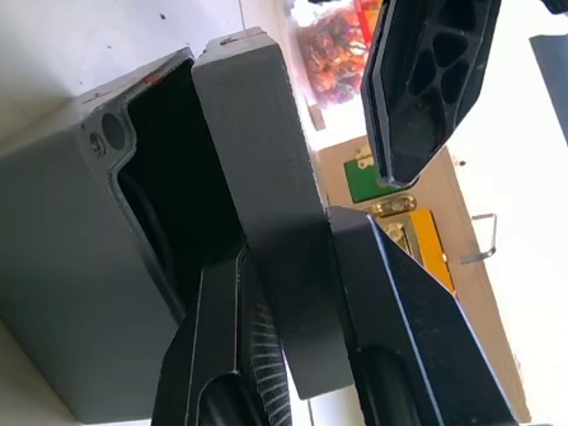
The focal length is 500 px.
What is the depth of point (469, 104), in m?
0.121
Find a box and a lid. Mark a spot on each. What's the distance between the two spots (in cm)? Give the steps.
Box: at (42, 243), depth ≈ 9.4 cm
Lid: at (266, 199), depth ≈ 8.7 cm
Offset across the image ≈ 4.3 cm
Depth offset = 9.4 - 8.7 = 0.7 cm
Distance = √(offset across the image² + depth offset²) = √(4.3² + 0.7²) = 4.4 cm
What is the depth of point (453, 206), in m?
0.446
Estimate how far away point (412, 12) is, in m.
0.125
